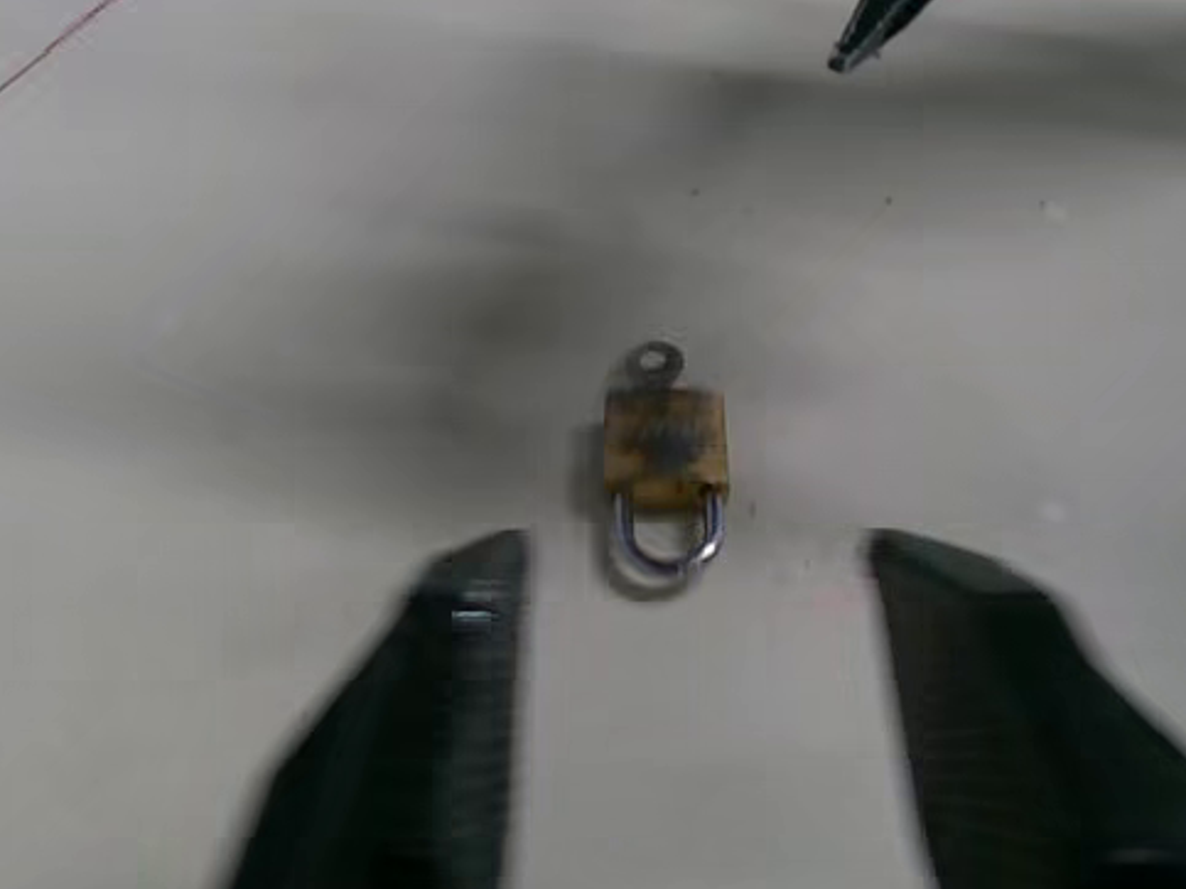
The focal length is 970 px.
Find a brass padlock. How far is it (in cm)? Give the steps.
Pixel: (666, 440)
Edges: (605, 460), (725, 460)
Span in the image = 725 − 605 = 120 px
Real span ≈ 2.2 cm
Depth = focal length × real span / span in the image = 970 × 2.2 / 120 = 17.8 cm
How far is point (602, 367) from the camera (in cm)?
20.4
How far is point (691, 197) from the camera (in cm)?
24.0
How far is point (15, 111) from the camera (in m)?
0.273
